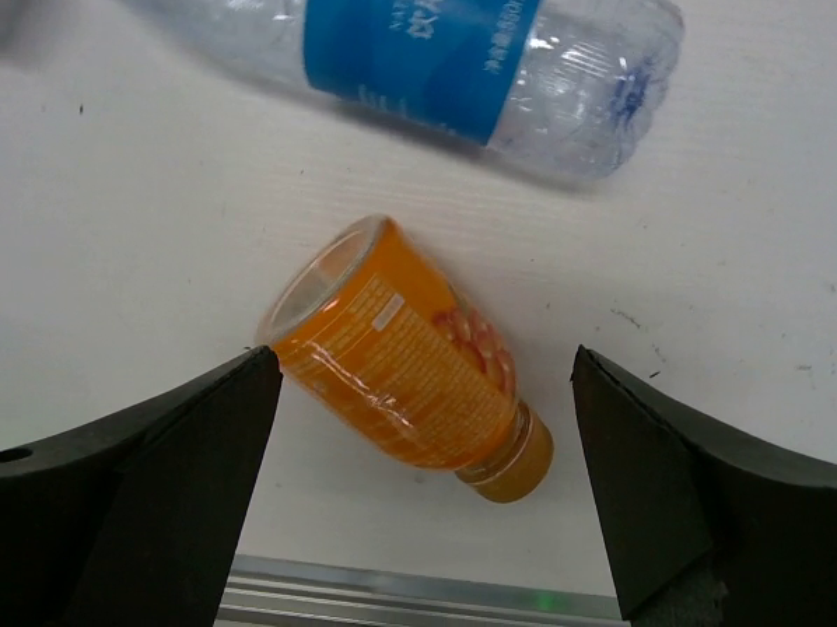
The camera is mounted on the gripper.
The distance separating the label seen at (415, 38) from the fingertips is 91 mm.
